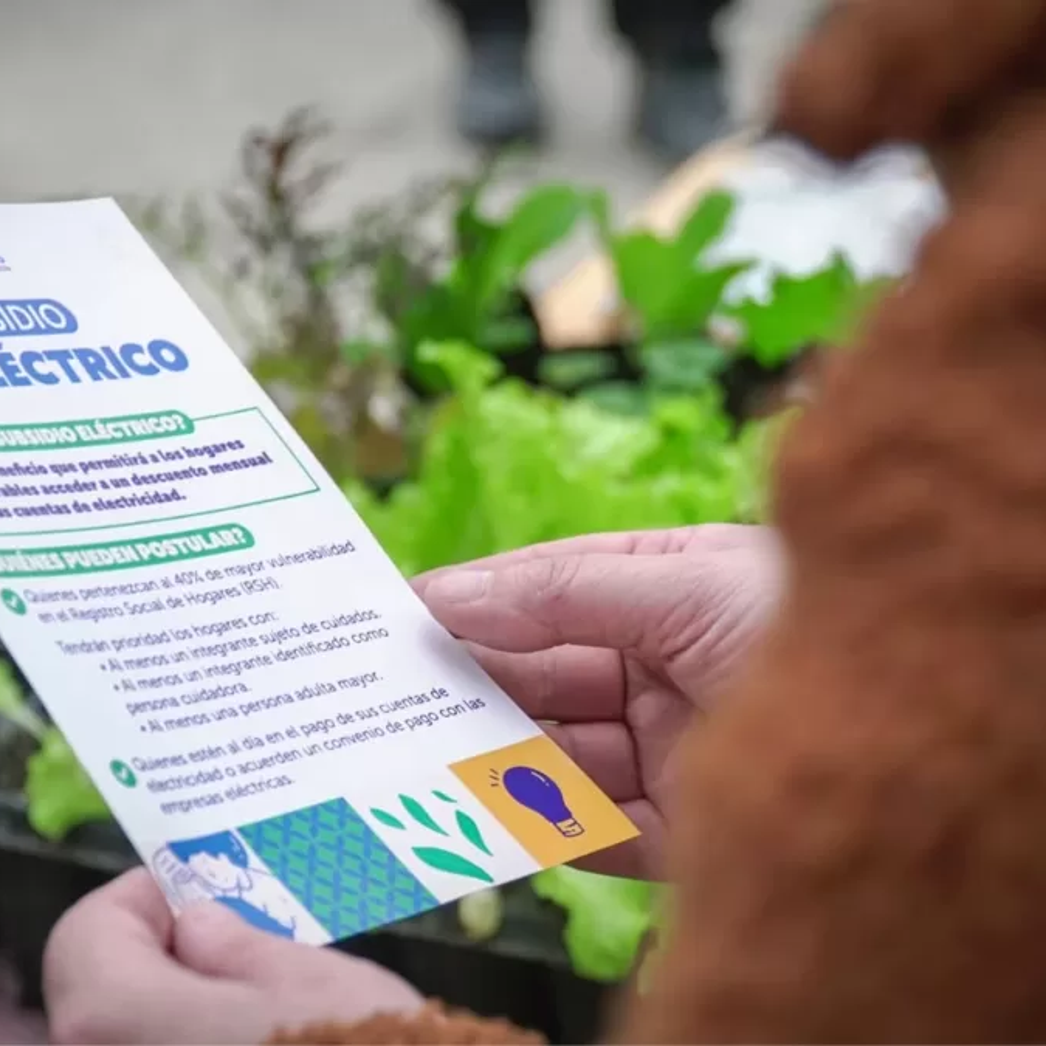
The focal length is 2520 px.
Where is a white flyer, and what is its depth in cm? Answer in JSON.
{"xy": [171, 566], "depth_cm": 62.5}
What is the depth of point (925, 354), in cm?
42.9
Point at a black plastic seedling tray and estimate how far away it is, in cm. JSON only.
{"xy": [33, 880], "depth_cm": 86.5}
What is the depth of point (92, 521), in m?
0.618
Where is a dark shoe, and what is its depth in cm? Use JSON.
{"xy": [498, 93], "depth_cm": 231.6}
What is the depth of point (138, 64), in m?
2.582
